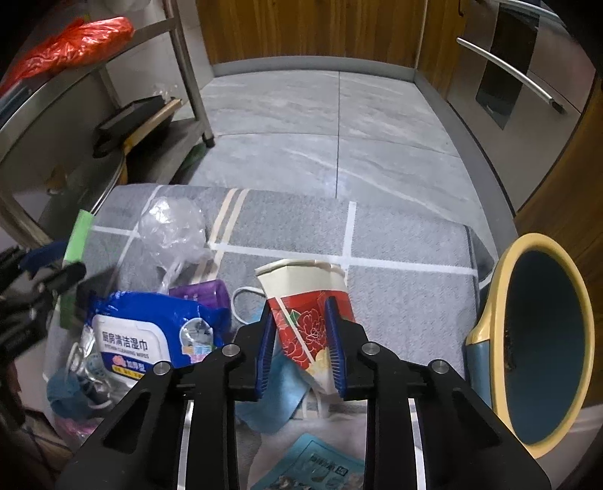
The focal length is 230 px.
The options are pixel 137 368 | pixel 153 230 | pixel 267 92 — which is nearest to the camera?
pixel 137 368

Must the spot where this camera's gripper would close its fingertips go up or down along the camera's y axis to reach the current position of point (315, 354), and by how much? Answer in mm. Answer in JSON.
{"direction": "down", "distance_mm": 18}

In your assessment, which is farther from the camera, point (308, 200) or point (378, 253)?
point (308, 200)

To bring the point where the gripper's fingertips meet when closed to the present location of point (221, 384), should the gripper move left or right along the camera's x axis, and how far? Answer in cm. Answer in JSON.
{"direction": "left", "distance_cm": 2.6}

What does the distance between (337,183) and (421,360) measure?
480 mm

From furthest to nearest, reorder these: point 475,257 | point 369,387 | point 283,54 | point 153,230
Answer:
1. point 283,54
2. point 475,257
3. point 153,230
4. point 369,387

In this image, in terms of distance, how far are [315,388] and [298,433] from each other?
0.168 feet

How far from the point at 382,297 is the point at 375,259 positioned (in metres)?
0.035

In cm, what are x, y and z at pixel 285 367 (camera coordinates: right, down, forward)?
(-1.1, 7.8, 13.8)

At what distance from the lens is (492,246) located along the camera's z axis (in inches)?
17.93

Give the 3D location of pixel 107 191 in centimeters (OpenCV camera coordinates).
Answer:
(-34.2, -10.0, 28.9)

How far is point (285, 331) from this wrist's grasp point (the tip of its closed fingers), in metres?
0.027

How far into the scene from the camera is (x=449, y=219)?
49.9 centimetres

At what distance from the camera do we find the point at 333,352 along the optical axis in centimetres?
8.8

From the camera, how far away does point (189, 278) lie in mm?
199

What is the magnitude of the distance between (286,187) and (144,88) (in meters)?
0.771

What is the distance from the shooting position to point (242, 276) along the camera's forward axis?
0.651 ft

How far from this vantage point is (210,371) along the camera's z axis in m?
0.065

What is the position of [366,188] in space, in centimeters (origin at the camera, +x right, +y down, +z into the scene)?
(16.0, -15.1, 55.1)

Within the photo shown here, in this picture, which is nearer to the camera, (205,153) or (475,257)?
(475,257)

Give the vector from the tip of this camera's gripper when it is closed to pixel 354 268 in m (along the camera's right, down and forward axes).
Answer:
(0.044, -0.020, 0.068)

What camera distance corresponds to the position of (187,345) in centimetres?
13.3

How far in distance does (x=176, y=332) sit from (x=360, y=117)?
860 millimetres

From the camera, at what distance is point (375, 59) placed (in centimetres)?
91.0

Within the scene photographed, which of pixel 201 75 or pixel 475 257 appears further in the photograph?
pixel 201 75

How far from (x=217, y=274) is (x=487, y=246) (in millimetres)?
610

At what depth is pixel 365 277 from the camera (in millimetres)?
192
